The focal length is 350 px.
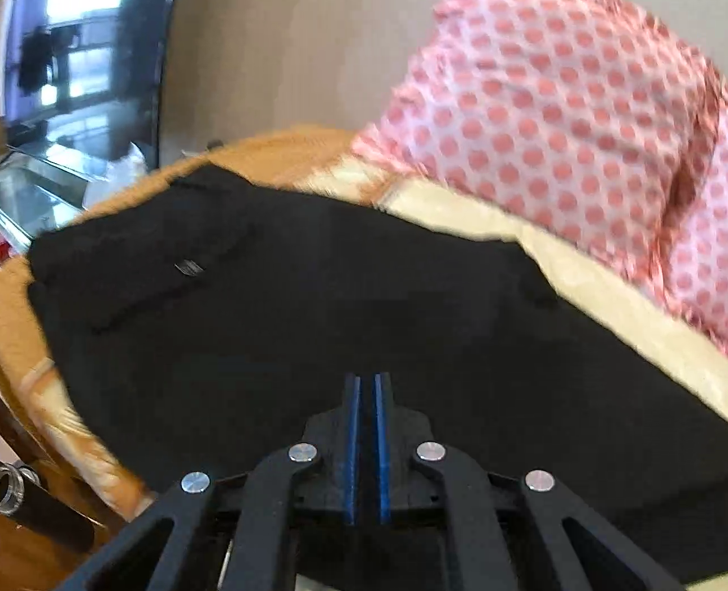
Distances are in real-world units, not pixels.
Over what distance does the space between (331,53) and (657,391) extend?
27.70 inches

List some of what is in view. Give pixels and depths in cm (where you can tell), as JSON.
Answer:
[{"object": "orange cover", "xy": [270, 153], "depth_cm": 41.7}, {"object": "glass TV stand", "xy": [33, 195]}, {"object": "cream-covered sofa seat", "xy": [626, 302], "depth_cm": 34.4}]

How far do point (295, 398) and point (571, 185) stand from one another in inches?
17.57

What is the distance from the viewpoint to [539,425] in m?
0.168

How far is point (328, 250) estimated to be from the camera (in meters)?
0.217

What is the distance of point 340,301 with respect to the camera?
0.189 m

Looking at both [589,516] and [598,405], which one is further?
[598,405]

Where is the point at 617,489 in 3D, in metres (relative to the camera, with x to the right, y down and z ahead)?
(0.155, 0.120, 0.147)

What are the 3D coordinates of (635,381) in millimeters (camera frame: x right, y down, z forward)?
(220, 70, 214)

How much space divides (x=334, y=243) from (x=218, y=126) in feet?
2.205

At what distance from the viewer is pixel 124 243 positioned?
0.178m

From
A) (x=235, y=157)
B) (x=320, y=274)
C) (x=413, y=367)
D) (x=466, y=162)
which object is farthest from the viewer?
(x=466, y=162)

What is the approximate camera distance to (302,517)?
0.063m

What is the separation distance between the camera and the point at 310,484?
0.230 ft

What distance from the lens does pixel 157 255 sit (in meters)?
0.180

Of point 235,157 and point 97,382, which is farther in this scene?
point 235,157

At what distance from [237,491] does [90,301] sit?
0.142 m

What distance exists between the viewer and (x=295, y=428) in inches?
5.24
